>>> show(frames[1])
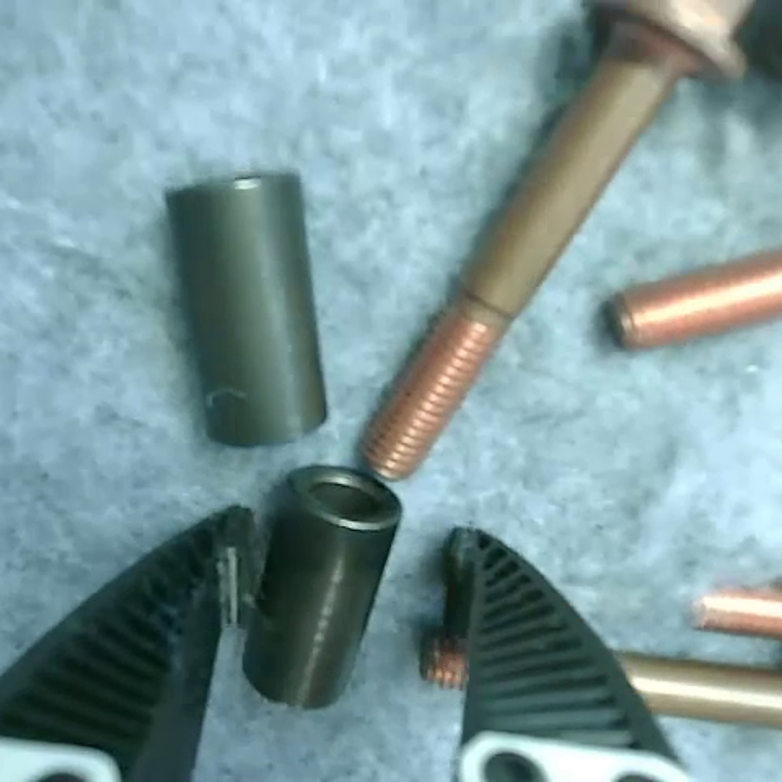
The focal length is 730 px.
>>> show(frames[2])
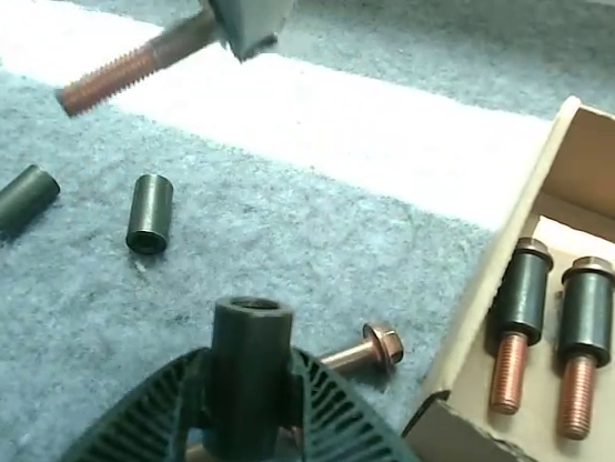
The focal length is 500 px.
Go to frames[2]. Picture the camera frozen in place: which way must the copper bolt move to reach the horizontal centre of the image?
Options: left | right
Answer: right
